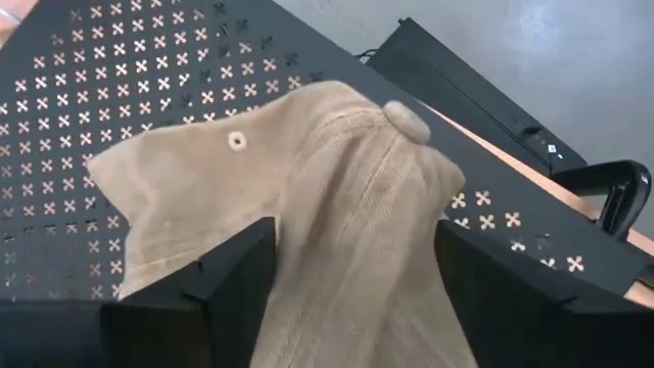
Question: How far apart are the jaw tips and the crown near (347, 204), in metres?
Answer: Roughly 0.012 metres

